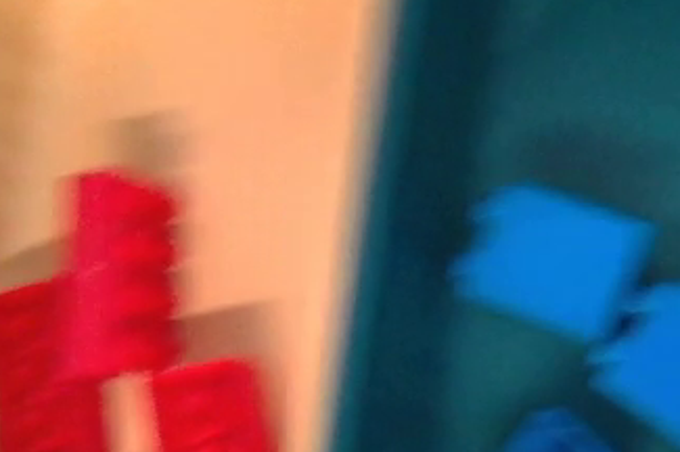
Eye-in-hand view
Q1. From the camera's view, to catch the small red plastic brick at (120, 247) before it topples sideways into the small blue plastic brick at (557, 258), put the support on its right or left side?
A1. right

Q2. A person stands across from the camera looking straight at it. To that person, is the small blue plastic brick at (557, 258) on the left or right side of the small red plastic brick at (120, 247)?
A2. left

